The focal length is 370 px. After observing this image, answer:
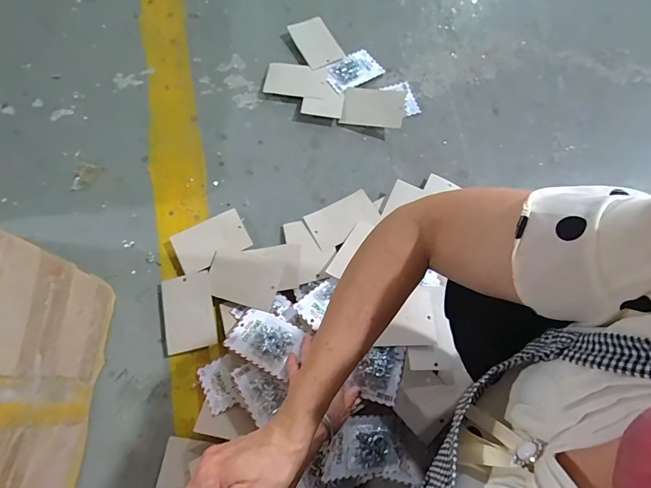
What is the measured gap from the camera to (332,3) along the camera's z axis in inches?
35.97

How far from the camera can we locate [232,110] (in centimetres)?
77.8

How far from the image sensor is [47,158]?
0.72 m

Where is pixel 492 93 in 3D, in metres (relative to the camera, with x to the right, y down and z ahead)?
(0.371, -0.336, 0.820)

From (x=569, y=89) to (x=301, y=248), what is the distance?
2.281 ft

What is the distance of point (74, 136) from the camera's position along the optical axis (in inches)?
29.04

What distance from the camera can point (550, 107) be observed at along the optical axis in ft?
2.62

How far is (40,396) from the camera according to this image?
46.0 cm

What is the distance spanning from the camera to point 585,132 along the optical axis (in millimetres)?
768

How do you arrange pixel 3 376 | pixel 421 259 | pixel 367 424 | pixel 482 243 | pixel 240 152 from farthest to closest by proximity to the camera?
pixel 240 152
pixel 367 424
pixel 3 376
pixel 421 259
pixel 482 243

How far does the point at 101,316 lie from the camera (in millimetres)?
592

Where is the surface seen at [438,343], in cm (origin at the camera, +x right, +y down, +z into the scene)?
(17.0, 15.0, 55.5)

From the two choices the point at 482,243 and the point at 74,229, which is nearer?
the point at 482,243

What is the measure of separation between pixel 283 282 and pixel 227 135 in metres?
0.34

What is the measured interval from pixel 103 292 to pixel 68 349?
11.0cm

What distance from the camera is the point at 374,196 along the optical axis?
74.2cm

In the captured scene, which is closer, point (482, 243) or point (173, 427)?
point (482, 243)

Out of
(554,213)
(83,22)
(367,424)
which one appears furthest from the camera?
(83,22)

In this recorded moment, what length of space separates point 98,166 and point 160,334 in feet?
1.17

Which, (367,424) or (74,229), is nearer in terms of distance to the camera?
(367,424)

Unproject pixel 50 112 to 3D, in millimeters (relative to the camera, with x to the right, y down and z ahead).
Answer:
(-561, -267, 751)

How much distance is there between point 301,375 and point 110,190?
1.903 ft

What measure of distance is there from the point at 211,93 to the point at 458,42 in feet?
1.93
